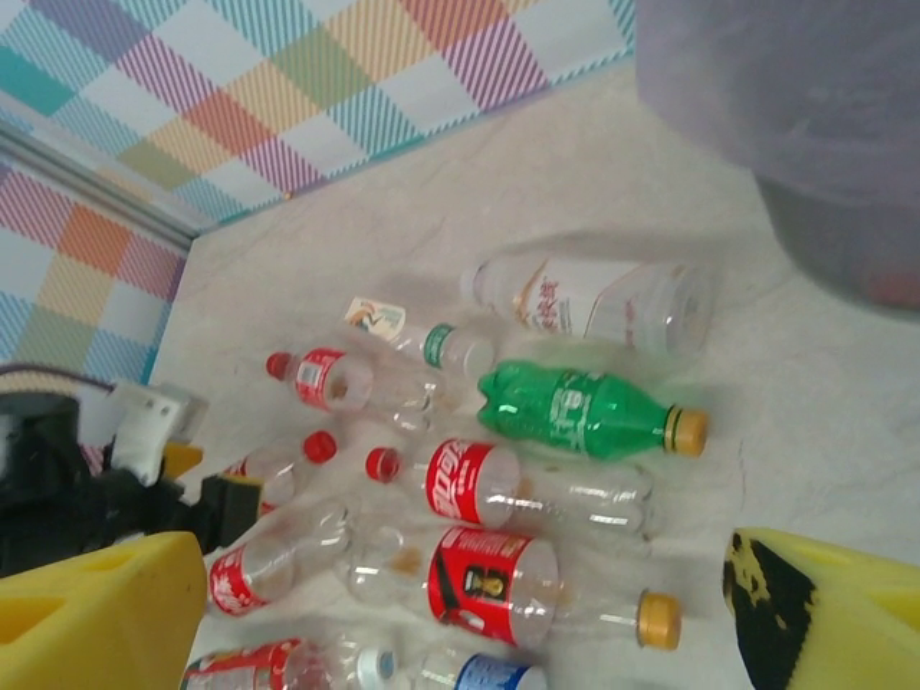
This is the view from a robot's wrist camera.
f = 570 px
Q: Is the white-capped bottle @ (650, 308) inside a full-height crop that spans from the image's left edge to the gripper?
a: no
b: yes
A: a
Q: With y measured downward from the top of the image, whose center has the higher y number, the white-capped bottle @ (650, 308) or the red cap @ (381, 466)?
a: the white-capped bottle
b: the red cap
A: b
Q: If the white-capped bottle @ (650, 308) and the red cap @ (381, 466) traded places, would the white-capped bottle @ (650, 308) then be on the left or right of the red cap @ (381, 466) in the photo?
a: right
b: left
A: b
